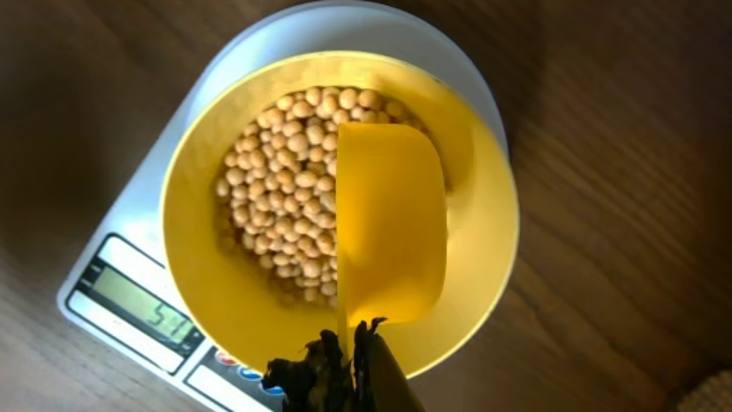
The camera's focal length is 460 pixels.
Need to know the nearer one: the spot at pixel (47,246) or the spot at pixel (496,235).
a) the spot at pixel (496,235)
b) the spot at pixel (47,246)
a
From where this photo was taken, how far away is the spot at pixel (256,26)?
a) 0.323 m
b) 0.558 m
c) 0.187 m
c
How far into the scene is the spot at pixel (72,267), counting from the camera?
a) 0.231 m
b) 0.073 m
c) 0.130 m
a
